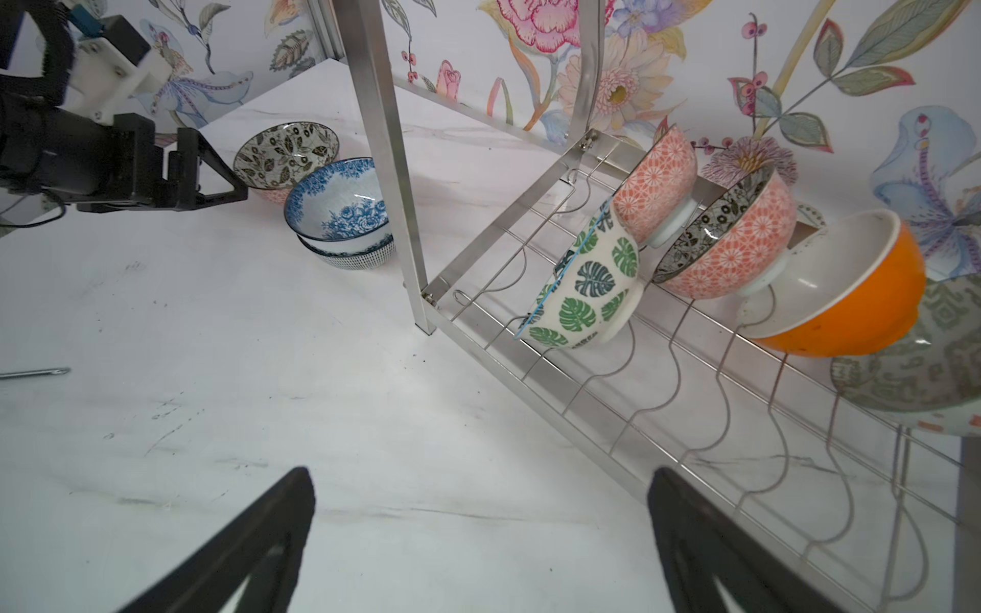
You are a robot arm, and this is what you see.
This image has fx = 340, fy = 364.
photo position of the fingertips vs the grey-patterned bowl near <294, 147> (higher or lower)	lower
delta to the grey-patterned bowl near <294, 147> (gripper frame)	23 cm left; 5 cm up; 38 cm forward
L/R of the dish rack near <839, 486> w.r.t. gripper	right
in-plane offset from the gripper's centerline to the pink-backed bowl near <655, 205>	13 cm right; 3 cm up
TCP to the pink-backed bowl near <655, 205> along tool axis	20 cm
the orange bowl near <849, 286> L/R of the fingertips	right
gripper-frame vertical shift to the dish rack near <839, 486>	15 cm down
